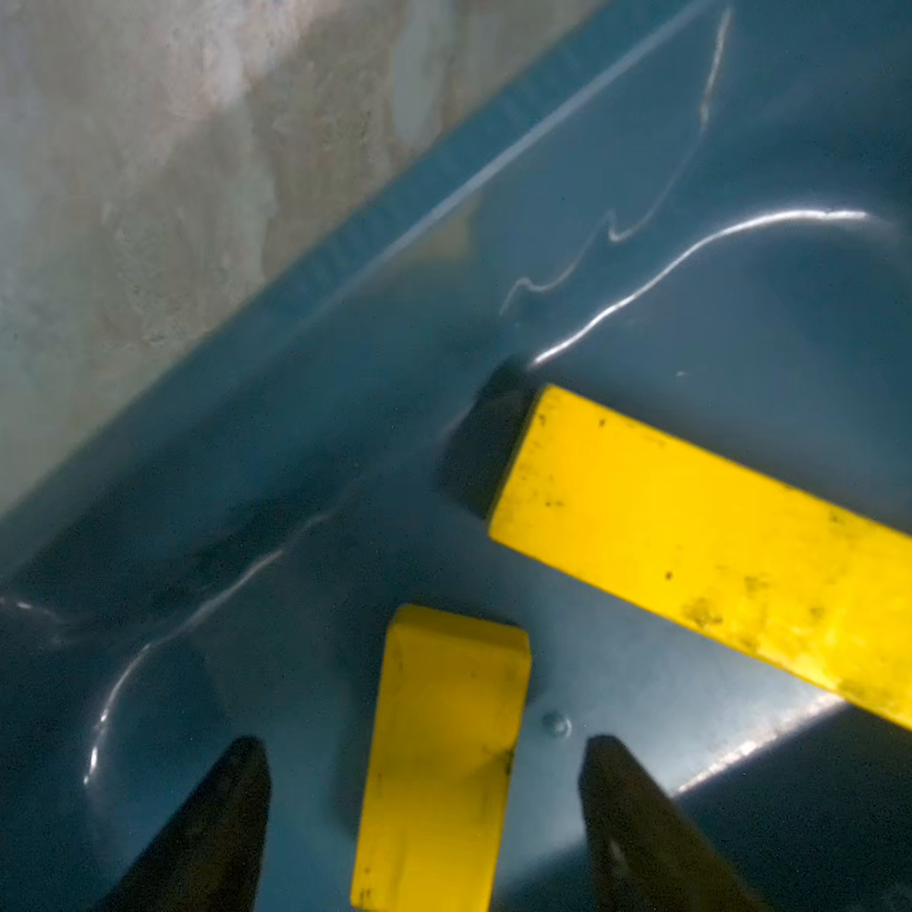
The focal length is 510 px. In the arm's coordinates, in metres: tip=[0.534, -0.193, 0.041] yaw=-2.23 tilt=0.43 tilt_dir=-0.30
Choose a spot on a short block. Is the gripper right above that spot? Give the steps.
Short block: at (441, 758)
Going straight down, the gripper lands at: (430, 730)
Gap right in the picture: about 0.001 m
Gap up in the picture: about -0.005 m
Picture right, in the arm's axes = (cos(yaw), sin(yaw)) = (cos(-2.23), sin(-2.23)) = (-0.612, -0.790)
Picture up, in the arm's axes = (-sin(yaw), cos(yaw)) = (0.790, -0.612)
Move = gap right * picture right + gap up * picture up = 0.001 * (-0.612, -0.790) + (-0.005) * (0.790, -0.612) = (-0.005, 0.002) m
Goal = tip + move = (0.534, -0.193) + (-0.005, 0.002) = (0.529, -0.191) m
Length of the move = sqrt((-0.005)^2 + 0.002^2) = 0.005 m
Lined up (within 0.02 m)? 0.005 < 0.02, so yes
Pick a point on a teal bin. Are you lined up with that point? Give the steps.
Teal bin: at (848, 142)
Going straight down, the gripper lands at: (430, 730)
Gap right in the picture: about 0.067 m
Gap up in the picture: about 0.099 m
Picture right, in the arm's axes = (cos(yaw), sin(yaw)) = (cos(-2.23), sin(-2.23)) = (-0.612, -0.790)
Picture up, in the arm's axes = (-sin(yaw), cos(yaw)) = (0.790, -0.612)
Move = gap right * picture right + gap up * picture up = 0.067 * (-0.612, -0.790) + 0.099 * (0.790, -0.612) = (0.037, -0.114) m
Goal = tip + move = (0.534, -0.193) + (0.037, -0.114) = (0.571, -0.307) m
Length of the move = sqrt(0.037^2 + (-0.114)^2) = 0.120 m
Lined up (within 0.02 m)? 0.120 >= 0.02, so no
